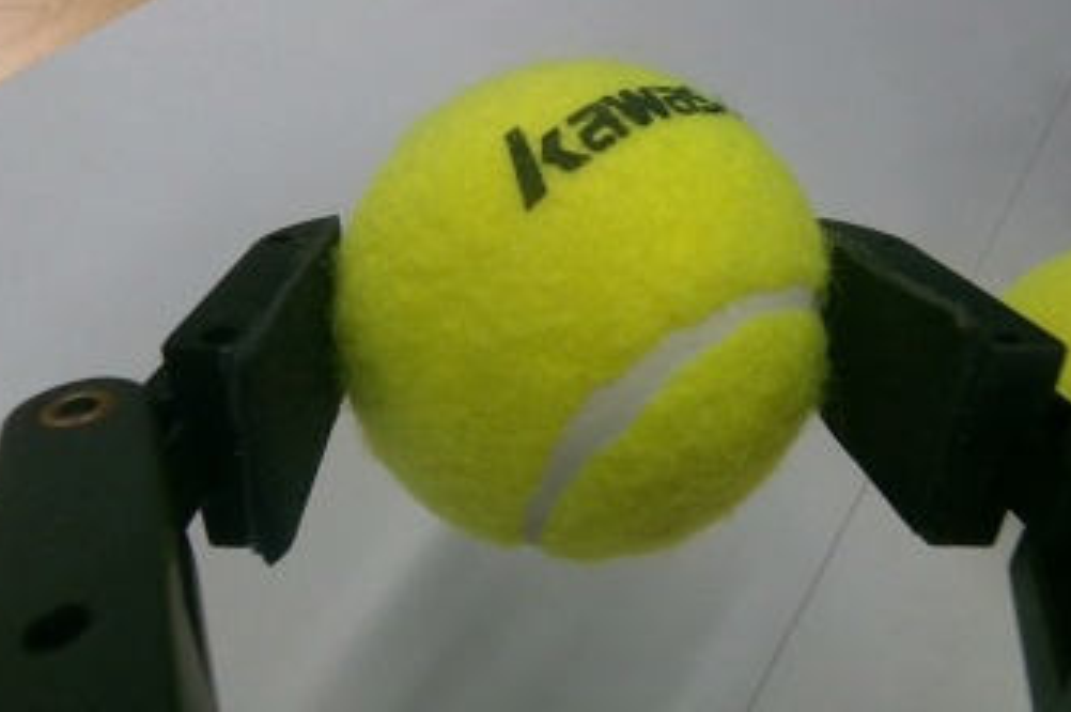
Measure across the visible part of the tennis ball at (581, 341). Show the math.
Actual span ≈ 5.4 cm
Edge pixels: (581, 62), (581, 559)
Span in pixels = 559 - 62 = 497 px
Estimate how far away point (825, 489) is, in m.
0.190
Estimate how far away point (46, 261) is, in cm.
20.4
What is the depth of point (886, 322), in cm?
8.4
